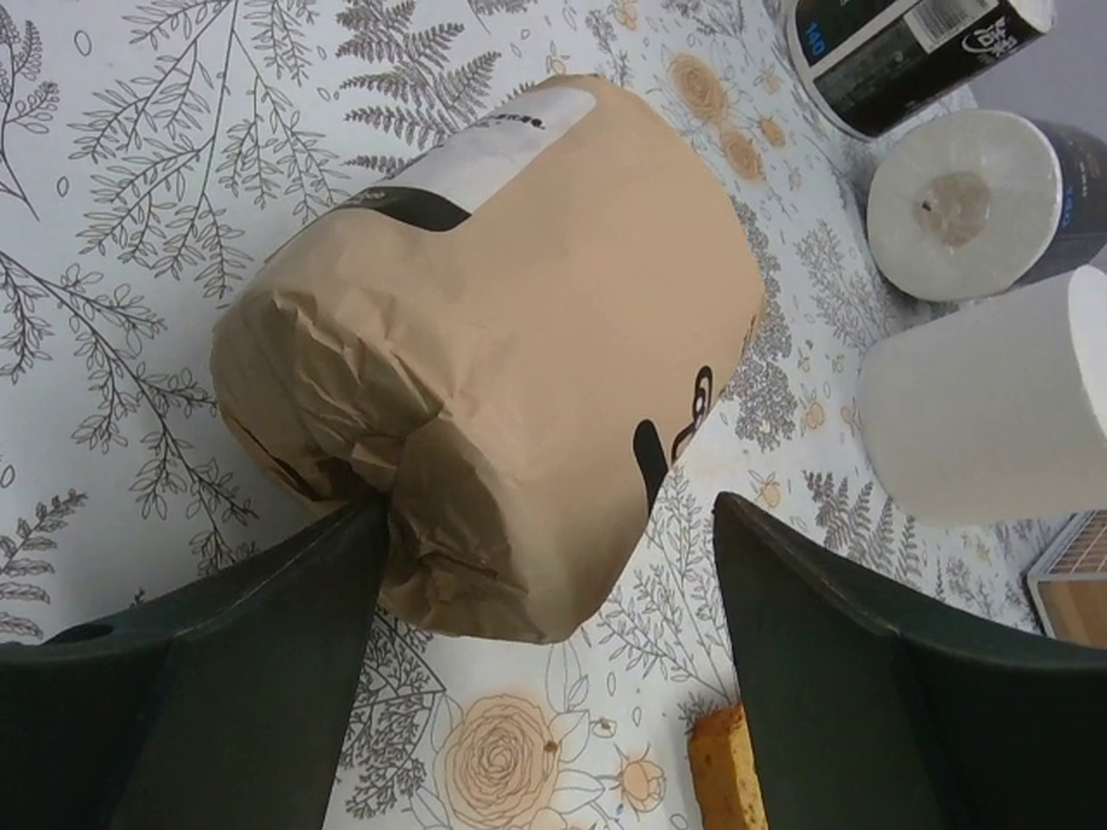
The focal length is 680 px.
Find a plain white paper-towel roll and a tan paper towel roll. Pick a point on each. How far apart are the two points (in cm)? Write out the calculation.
Plain white paper-towel roll: at (981, 402), depth: about 30.4 cm
Tan paper towel roll: at (502, 338), depth: about 12.0 cm
Difference in the image plane: about 20.2 cm
Depth difference = 30.4 - 12.0 = 18.4 cm
Distance = sqrt(difference in the image plane^2 + depth difference^2) = sqrt(20.2^2 + 18.4^2) = 27.3 cm
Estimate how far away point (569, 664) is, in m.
0.227
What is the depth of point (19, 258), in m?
0.172
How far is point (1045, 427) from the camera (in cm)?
28.4
